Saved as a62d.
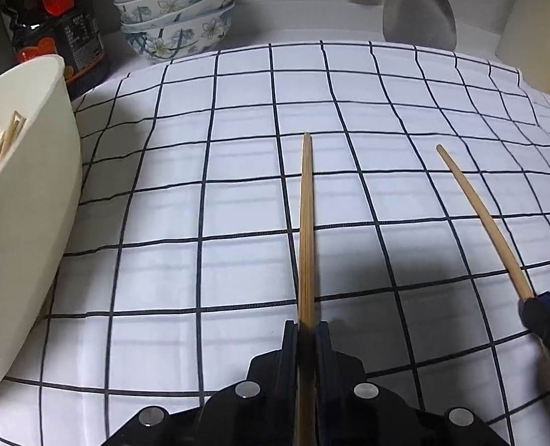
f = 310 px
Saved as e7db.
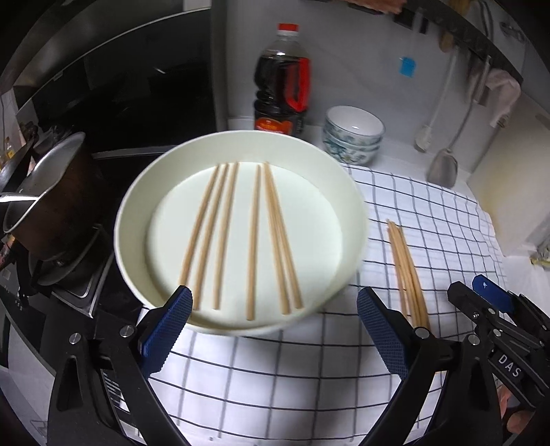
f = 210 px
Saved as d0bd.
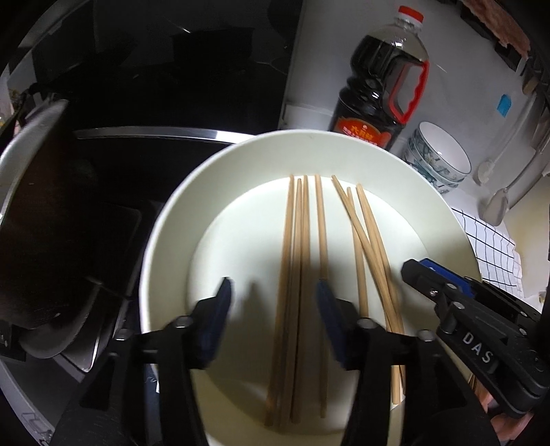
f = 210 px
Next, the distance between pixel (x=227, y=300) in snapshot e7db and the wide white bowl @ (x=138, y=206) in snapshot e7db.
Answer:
17 cm
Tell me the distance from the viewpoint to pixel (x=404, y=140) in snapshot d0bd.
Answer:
30 cm
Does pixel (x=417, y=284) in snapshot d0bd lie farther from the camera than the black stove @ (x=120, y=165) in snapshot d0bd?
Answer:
no
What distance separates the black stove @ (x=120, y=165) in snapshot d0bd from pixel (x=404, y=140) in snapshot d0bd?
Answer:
47 cm
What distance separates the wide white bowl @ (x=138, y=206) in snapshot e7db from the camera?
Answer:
23 cm
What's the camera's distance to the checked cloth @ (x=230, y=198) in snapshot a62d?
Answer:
17 cm
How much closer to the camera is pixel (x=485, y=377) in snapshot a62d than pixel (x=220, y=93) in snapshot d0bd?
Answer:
13 cm
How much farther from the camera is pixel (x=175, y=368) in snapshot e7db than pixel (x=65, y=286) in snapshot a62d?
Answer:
3 cm
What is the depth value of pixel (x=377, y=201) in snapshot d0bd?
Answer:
23 cm
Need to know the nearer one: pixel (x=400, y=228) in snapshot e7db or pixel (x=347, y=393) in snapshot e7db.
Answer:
pixel (x=347, y=393) in snapshot e7db
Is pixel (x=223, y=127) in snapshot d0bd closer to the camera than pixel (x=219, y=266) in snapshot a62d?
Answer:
no
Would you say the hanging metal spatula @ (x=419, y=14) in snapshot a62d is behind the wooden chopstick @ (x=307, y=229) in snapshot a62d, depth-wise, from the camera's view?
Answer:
yes
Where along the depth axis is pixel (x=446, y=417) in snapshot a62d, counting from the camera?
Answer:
6 cm
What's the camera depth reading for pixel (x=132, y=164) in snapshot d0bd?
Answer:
25 cm
